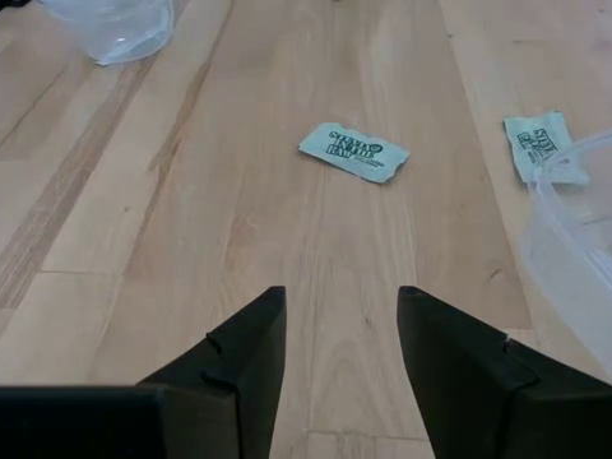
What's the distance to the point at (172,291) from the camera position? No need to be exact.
20 centimetres
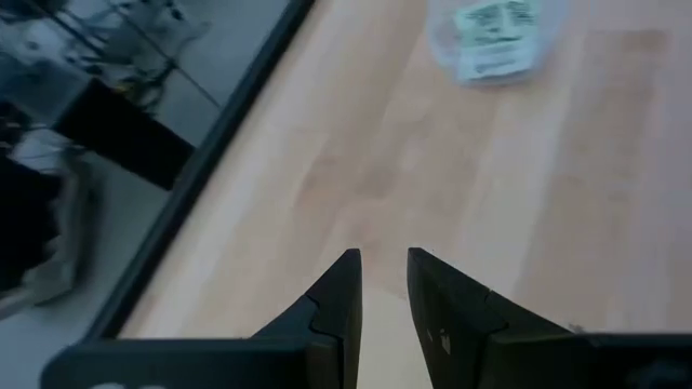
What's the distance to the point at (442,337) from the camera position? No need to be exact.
8 centimetres
